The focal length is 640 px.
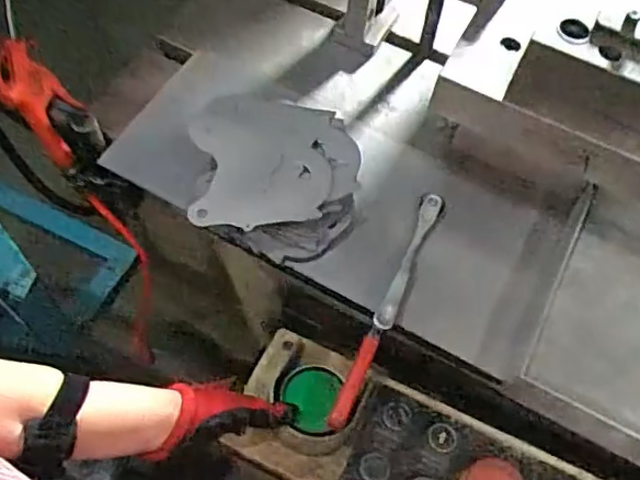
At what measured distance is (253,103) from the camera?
68.2 cm

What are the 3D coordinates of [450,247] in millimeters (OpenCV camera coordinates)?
(150, 8, 728)

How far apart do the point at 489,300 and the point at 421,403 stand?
0.135m

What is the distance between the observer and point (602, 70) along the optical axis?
543 millimetres

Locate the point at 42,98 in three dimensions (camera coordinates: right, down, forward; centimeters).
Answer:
(-29.1, -14.9, 66.9)

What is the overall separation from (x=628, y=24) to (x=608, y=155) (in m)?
0.113

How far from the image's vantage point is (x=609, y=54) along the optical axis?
21.35 inches

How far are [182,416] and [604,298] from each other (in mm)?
445

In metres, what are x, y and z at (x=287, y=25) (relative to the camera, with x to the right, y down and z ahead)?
(-0.043, -0.284, 0.845)

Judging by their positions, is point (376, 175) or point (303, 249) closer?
point (303, 249)

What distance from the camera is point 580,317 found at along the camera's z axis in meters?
0.678

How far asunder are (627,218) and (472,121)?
8.86 inches

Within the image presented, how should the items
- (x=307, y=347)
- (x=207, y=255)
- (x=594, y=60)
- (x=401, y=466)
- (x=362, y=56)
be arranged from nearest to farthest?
(x=594, y=60) → (x=401, y=466) → (x=307, y=347) → (x=362, y=56) → (x=207, y=255)

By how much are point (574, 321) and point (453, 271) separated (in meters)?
0.138

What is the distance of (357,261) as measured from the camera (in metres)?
0.752

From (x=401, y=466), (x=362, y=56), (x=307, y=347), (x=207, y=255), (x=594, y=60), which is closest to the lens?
(x=594, y=60)

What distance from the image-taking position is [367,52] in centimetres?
78.7

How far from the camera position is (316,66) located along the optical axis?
80.3 centimetres

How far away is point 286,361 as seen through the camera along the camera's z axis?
704mm

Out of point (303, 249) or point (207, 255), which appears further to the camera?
point (207, 255)

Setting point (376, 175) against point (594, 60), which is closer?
point (594, 60)

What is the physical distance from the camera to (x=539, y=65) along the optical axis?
1.840 ft

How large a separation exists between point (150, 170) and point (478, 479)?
0.453 meters
